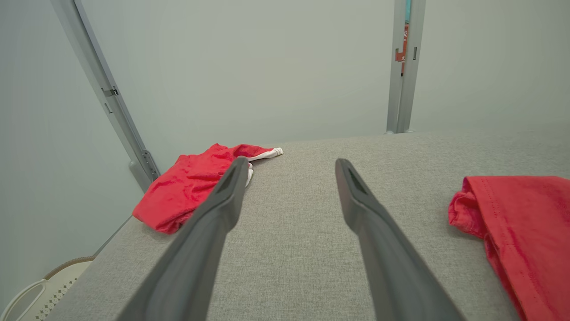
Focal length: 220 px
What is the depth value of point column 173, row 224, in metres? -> Roughly 0.286 m
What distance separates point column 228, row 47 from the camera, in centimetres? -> Roughly 69.2 cm
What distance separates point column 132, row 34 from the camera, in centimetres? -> Roughly 69.7 cm
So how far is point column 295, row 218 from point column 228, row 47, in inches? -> Roughly 24.6 in
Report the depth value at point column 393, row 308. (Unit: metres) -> Roughly 0.056 m
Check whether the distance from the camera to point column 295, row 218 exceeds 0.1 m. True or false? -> True
